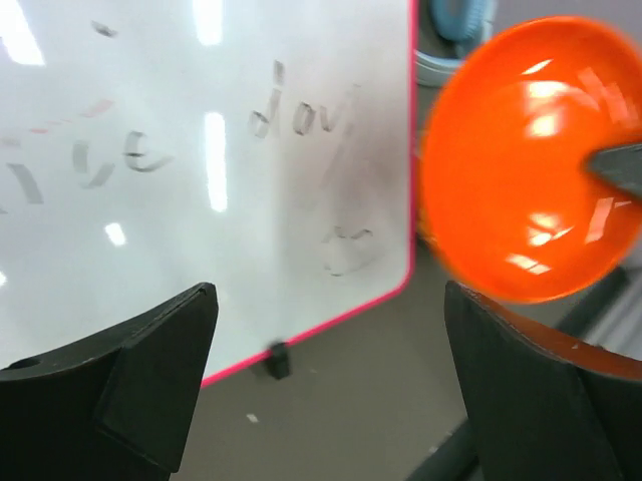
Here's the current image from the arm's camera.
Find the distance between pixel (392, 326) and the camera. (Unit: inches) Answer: The camera is 14.9 in from pixel (392, 326).
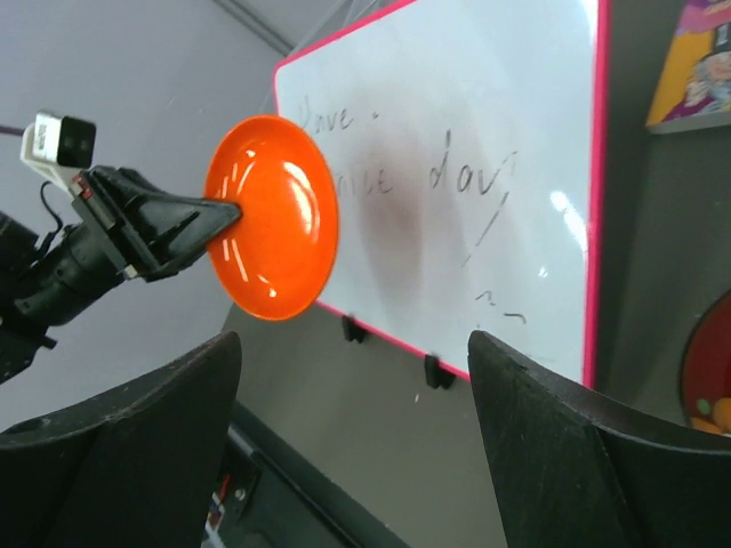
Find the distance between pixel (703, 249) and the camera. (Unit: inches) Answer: The camera is 12.0 in from pixel (703, 249).
